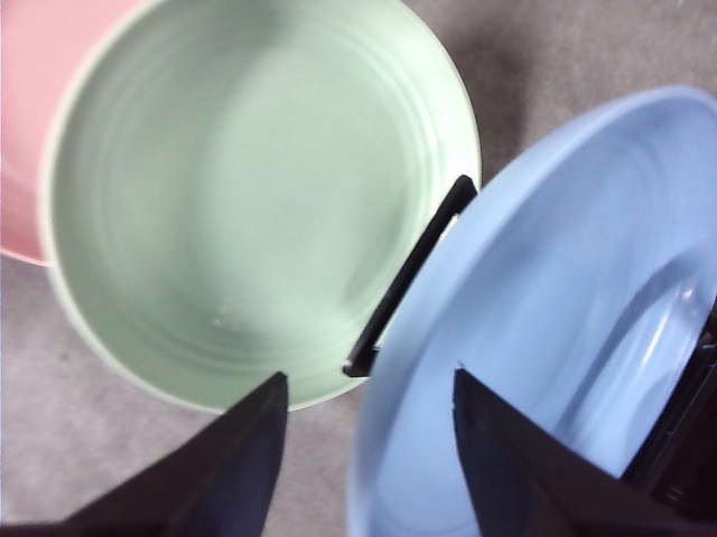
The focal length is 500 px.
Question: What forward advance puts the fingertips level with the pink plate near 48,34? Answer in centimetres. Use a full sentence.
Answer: The gripper's remaining advance to be level with the pink plate near 48,34 is 20.8 centimetres.

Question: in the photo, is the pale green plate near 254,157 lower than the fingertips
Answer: No.

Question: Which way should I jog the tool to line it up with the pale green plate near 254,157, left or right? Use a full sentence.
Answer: To center on the pale green plate near 254,157, the arm must translate left.

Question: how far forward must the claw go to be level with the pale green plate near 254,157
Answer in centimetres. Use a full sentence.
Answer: Projected onto the approach axis, the distance from the fingertips to the pale green plate near 254,157 comes to 12.6 centimetres.

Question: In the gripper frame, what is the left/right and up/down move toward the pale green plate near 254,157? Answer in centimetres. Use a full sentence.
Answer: The alignment correction needed for the pale green plate near 254,157 in the end effector's frame is 5.1 centimetres left and 3.6 centimetres up.

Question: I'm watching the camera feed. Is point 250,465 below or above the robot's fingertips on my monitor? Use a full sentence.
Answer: In the frame, point 250,465 is below the robot's fingertips.

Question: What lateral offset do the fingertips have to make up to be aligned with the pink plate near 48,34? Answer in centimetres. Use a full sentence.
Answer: The arm's lateral step to align the jaws with the pink plate near 48,34 is 18.0 centimetres left.

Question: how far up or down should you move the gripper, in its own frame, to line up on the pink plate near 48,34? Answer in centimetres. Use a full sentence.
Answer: The up/down offset of the pink plate near 48,34 from the tool axis, in gripper coordinates, is 9.2 centimetres up.

